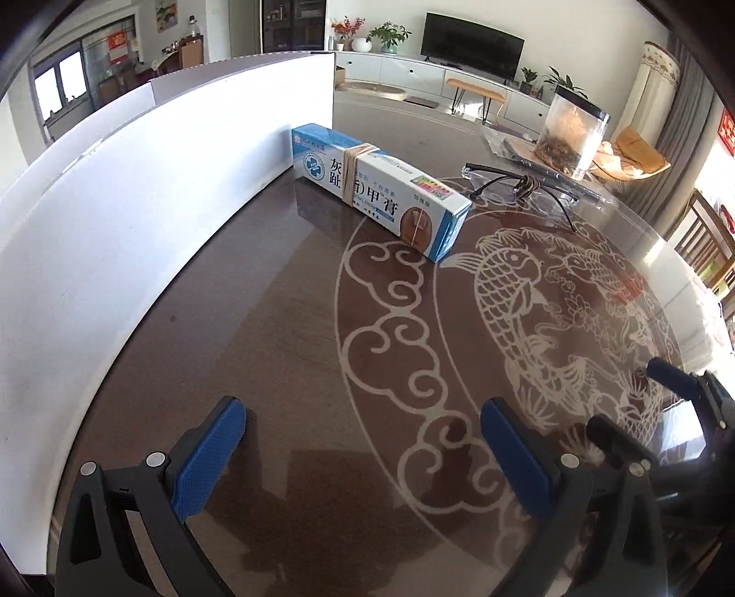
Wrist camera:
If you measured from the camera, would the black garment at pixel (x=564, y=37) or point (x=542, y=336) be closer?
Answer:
No black garment in view, so I can't say.
